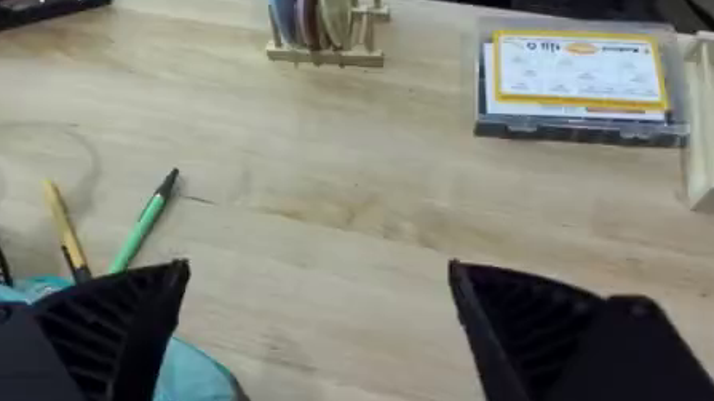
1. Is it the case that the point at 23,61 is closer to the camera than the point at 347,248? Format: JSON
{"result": false}
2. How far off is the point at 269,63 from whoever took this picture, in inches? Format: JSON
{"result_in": 25.6}
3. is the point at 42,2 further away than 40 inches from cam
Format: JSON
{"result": false}
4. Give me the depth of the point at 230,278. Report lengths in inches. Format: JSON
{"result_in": 20.5}
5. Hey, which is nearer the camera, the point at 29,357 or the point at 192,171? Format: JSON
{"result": "point at 29,357"}
